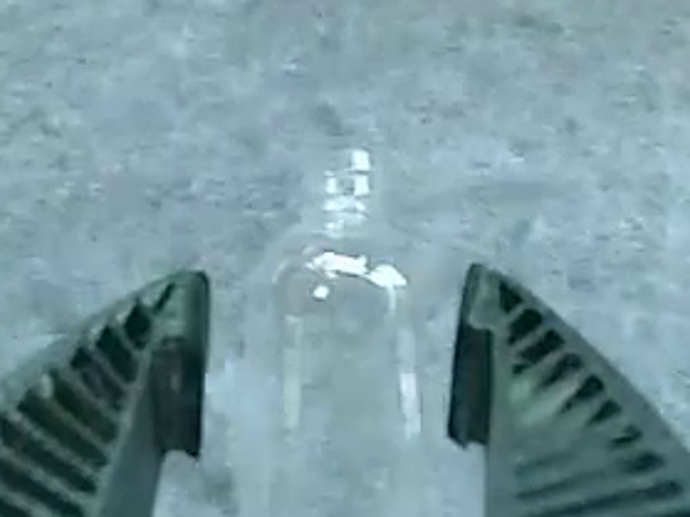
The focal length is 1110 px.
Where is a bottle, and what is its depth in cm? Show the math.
Position in the image: (332, 431)
Endpoints: (241, 420), (426, 420)
Apparent size = 426 − 241 = 185 px
Physical size ≈ 4.1 cm
Depth = focal length × physical size ÷ apparent size = 1110 × 4.1 ÷ 185 = 24.6 cm
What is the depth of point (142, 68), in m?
0.27
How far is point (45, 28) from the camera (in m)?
0.28
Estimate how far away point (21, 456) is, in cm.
9.7
